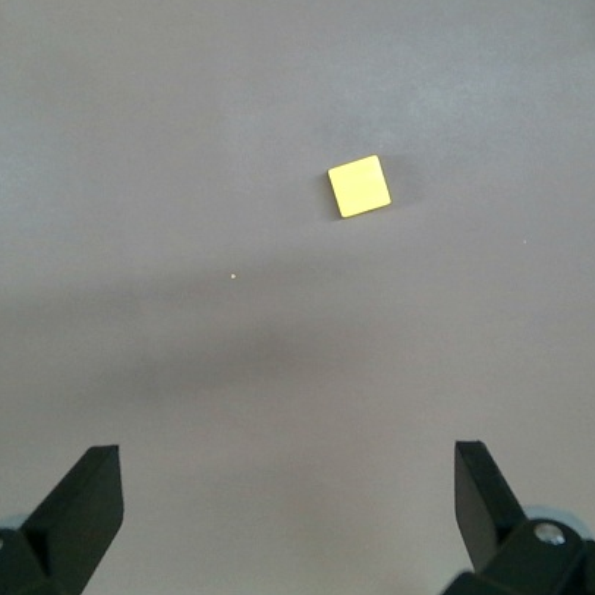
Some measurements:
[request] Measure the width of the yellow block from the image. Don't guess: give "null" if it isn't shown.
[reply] Edge to edge, the yellow block spans 5 centimeters.
